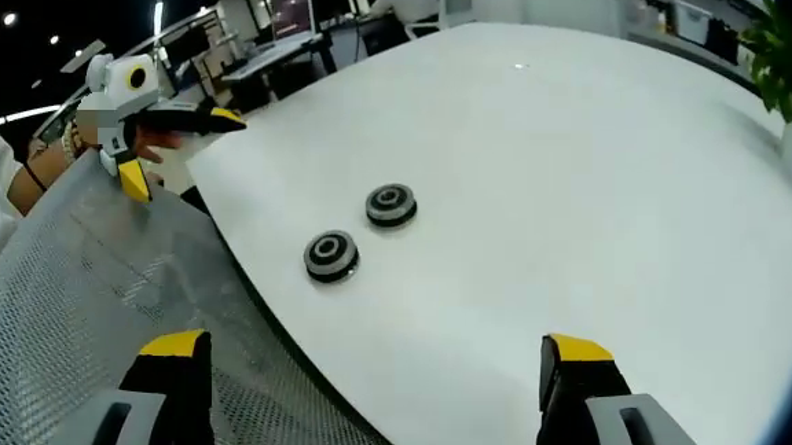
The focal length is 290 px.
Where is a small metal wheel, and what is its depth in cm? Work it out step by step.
Pixel: (332, 253)
Edges: (305, 265), (357, 247)
Span in pixels = √((357 - 305)² + (265 - 247)²) = 55 px
Real span ≈ 4.3 cm
Depth = focal length · real span / span in pixels = 290 · 4.3 / 55 = 22.7 cm
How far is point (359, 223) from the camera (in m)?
0.246
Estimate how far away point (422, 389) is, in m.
0.134
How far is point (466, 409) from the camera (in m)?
0.118
